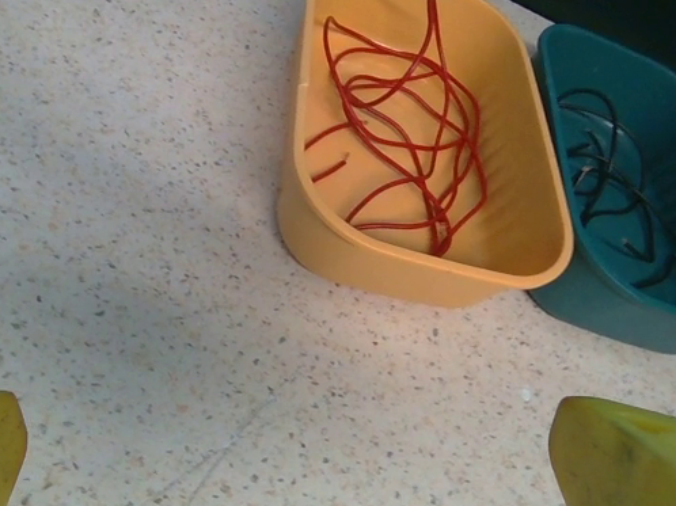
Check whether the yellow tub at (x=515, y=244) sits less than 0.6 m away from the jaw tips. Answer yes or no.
Yes.
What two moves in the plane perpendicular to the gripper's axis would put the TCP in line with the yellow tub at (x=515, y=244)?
0.138 m right; 0.080 m down.
